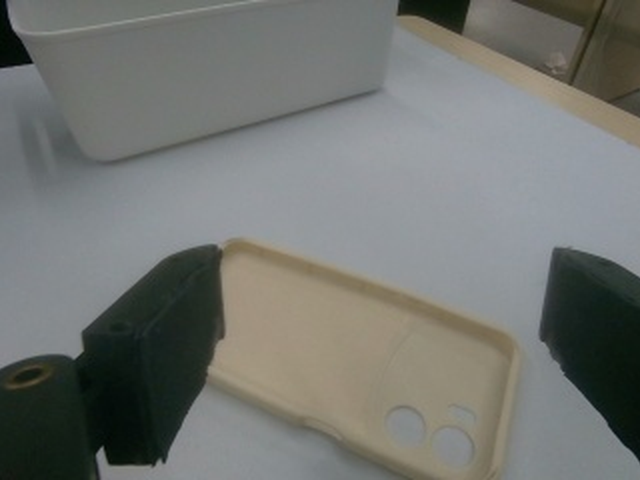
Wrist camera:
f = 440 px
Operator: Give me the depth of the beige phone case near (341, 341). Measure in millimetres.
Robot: Somewhere near 215 millimetres.
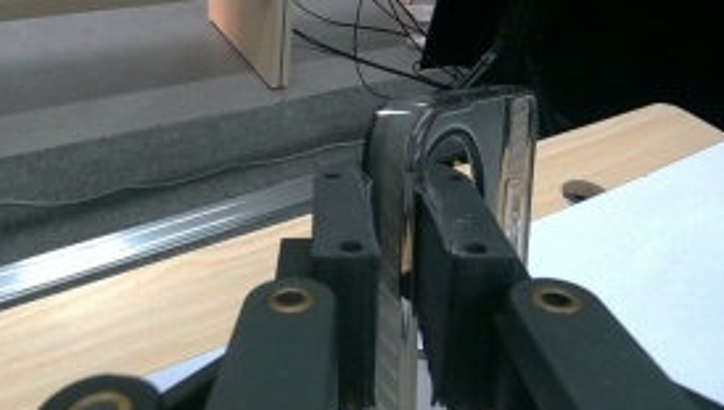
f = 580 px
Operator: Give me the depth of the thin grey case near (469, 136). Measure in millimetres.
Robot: Somewhere near 123 millimetres.
